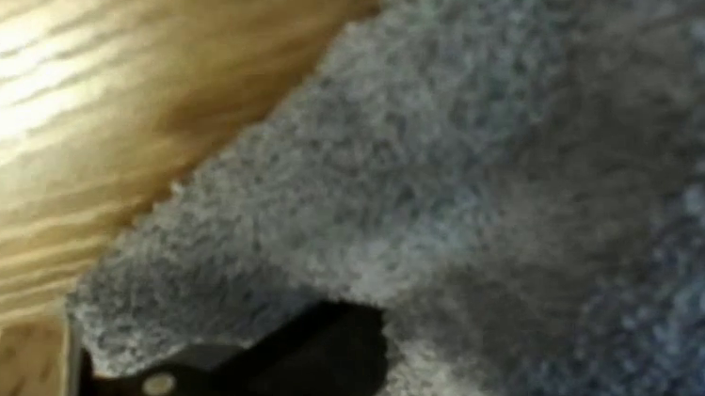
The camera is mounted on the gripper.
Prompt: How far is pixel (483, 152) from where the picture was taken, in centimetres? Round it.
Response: 10

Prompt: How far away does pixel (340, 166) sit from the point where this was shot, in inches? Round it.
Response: 4

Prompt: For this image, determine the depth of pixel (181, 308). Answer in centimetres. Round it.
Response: 13

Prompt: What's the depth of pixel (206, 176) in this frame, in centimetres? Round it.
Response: 12

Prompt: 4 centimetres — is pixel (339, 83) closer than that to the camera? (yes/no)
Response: No.

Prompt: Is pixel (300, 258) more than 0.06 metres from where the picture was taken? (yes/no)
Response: Yes.

